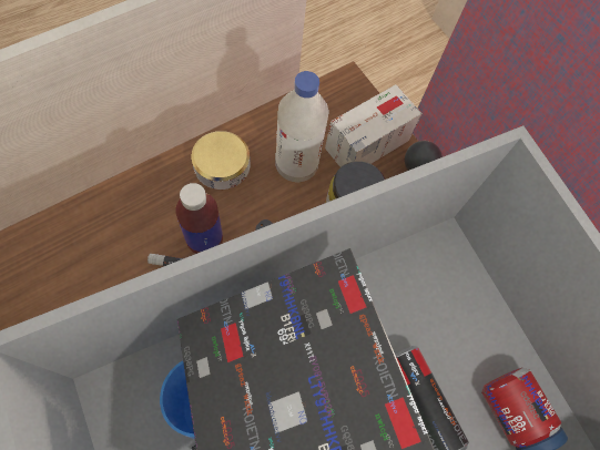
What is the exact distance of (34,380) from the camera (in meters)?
0.53

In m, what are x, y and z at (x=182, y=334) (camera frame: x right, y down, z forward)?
(-0.119, 0.110, 0.522)

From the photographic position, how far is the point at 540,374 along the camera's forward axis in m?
0.70

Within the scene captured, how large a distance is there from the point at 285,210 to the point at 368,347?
349mm

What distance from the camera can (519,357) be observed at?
2.310 ft

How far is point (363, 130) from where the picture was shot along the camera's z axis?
0.75 metres

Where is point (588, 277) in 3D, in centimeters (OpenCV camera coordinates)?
(31.4, 5.7, 56.3)

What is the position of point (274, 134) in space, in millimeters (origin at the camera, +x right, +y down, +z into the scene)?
(-40, -143, 821)

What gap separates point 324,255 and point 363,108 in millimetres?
243

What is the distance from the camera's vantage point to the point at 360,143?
737 millimetres

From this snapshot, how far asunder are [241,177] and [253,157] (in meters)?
0.05

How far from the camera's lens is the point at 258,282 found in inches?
24.95

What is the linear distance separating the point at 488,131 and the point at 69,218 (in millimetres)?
822

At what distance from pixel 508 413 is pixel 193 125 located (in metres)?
0.79

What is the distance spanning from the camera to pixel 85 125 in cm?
89.8

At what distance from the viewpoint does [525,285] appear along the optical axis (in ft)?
2.22

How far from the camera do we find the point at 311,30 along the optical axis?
1990mm
